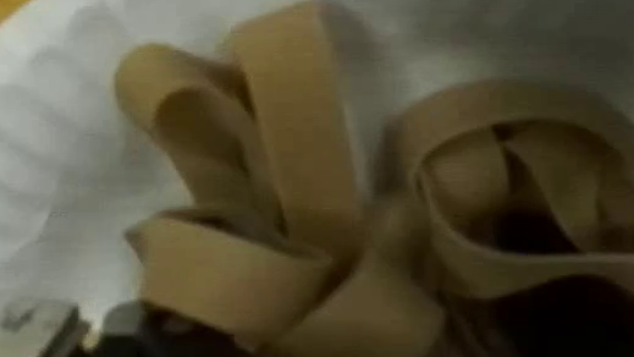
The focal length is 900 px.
Along the camera's viewing axis, the point at [582, 141] is 15 cm out.
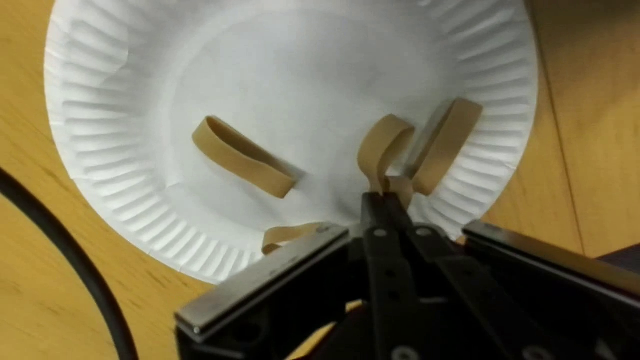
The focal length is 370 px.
Along the camera's viewing axis, the point at [216, 180] is 20 cm out.
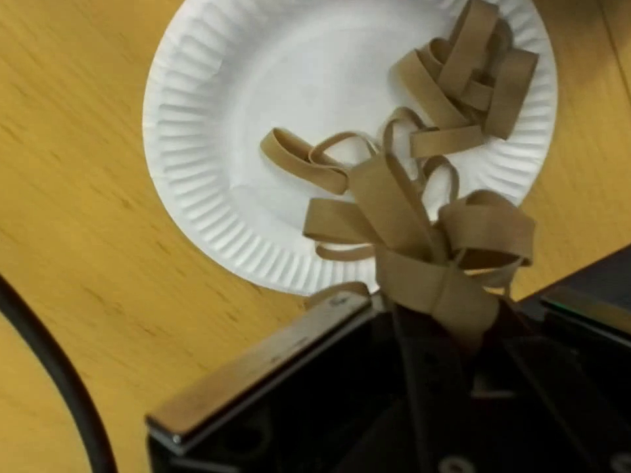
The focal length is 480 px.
Along the camera's viewing axis, the plate near [200, 132] is 27 cm out.
